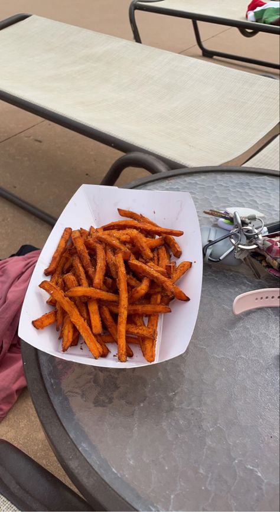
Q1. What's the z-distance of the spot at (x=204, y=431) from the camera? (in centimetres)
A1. ~51.8 cm.

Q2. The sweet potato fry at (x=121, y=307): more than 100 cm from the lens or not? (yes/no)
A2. No.

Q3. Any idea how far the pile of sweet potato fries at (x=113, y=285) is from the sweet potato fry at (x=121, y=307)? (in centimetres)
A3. ~4.2 cm.

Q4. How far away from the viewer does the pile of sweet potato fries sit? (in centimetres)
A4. ~56.6 cm.

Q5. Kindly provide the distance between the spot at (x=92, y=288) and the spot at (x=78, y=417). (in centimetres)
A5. ~10.8 cm.

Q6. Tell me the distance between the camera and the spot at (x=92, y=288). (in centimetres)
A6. ~53.7 cm.

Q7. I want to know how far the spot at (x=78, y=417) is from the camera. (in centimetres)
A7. ~52.1 cm.

